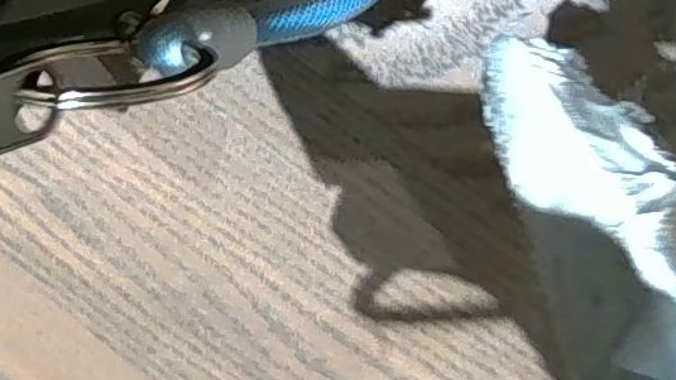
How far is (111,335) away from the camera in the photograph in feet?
0.964

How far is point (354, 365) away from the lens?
0.271 m

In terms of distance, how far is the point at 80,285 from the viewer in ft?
0.951

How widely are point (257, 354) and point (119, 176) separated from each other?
75 millimetres

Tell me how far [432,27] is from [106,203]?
0.125 m

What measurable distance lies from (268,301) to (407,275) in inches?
1.83

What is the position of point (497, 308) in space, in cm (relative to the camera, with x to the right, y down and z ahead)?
(4.4, 3.3, 25.3)

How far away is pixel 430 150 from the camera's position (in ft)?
0.786

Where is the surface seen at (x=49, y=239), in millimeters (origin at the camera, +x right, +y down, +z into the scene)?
(-105, 19, 286)

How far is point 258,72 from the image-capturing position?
0.242m

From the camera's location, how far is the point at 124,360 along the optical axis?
0.297 m

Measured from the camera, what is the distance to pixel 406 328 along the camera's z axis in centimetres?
26.2

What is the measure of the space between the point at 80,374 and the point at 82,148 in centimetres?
9.2

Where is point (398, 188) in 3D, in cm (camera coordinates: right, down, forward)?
(1.6, -0.1, 24.6)

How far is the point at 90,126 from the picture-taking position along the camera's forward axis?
0.264 metres

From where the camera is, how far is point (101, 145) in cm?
26.7
